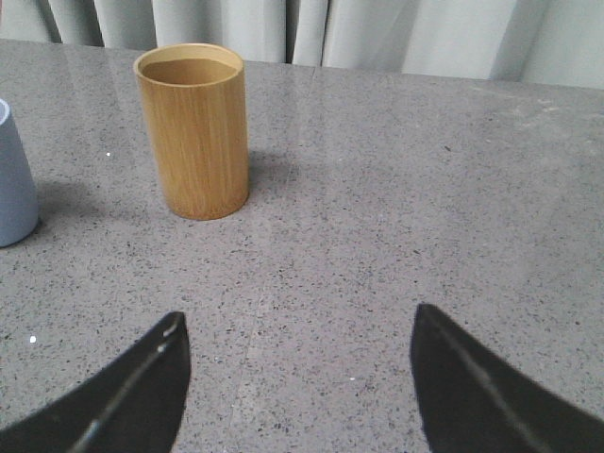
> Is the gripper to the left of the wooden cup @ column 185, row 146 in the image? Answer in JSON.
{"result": false}
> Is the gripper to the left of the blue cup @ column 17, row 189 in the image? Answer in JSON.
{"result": false}
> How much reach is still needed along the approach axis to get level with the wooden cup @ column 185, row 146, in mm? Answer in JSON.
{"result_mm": 240}
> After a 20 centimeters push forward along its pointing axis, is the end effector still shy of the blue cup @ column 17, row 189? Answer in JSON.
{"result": true}
